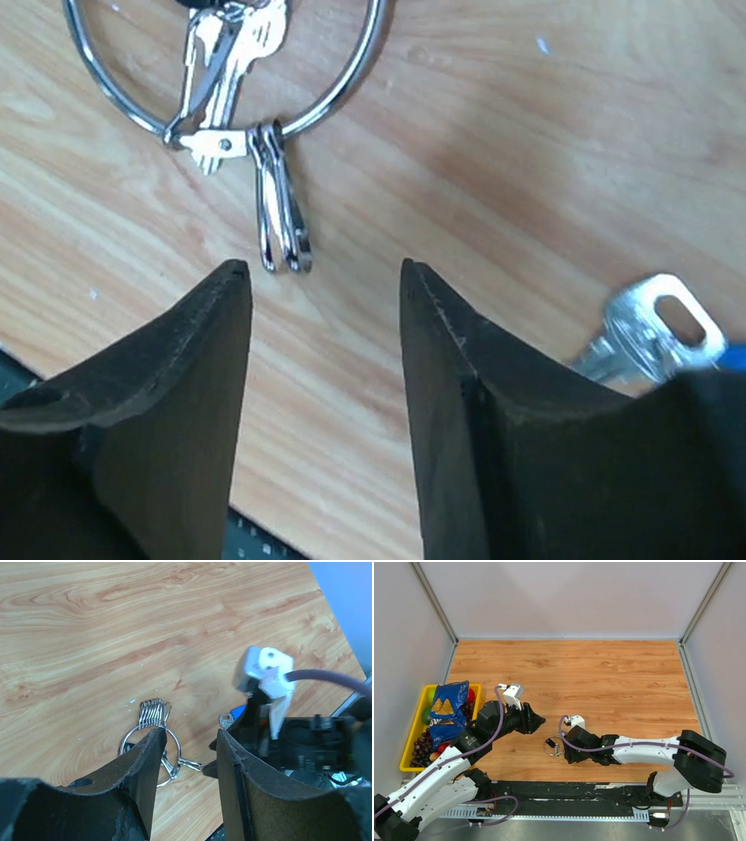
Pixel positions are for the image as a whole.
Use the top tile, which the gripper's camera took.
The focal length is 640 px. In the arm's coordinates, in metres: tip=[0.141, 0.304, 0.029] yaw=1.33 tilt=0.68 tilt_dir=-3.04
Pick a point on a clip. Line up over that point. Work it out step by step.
Clip: pixel (280, 208)
Going straight down, the gripper lands at: (323, 249)
Error right in the picture ≈ -0.010 m
Error up in the picture ≈ 0.011 m
Picture right, in the arm's axes = (cos(yaw), sin(yaw)) = (cos(1.33), sin(1.33)) = (0.238, 0.971)
Picture up, in the arm's axes = (-sin(yaw), cos(yaw)) = (-0.971, 0.238)
Move = error right × picture right + error up × picture up = -0.010 × (0.238, 0.971) + 0.011 × (-0.971, 0.238) = (-0.013, -0.007) m
Target = tip + move = (0.141, 0.304) + (-0.013, -0.007) = (0.128, 0.297) m
Distance to move = √((-0.013)² + (-0.007)²) = 0.015 m
Lined up already (within 0.02 m)? 0.015 < 0.02, so yes
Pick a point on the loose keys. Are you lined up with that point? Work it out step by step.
Loose keys: pixel (649, 334)
Going straight down, the gripper lands at: (323, 249)
Error right in the picture ≈ 0.080 m
Error up in the picture ≈ -0.014 m
Picture right, in the arm's axes = (cos(yaw), sin(yaw)) = (cos(1.33), sin(1.33)) = (0.238, 0.971)
Picture up, in the arm's axes = (-sin(yaw), cos(yaw)) = (-0.971, 0.238)
Move = error right × picture right + error up × picture up = 0.080 × (0.238, 0.971) + (-0.014) × (-0.971, 0.238) = (0.033, 0.074) m
Target = tip + move = (0.141, 0.304) + (0.033, 0.074) = (0.174, 0.378) m
Distance to move = √(0.033² + 0.074²) = 0.081 m
Lined up (within 0.02 m)? 0.081 ≥ 0.02, so no
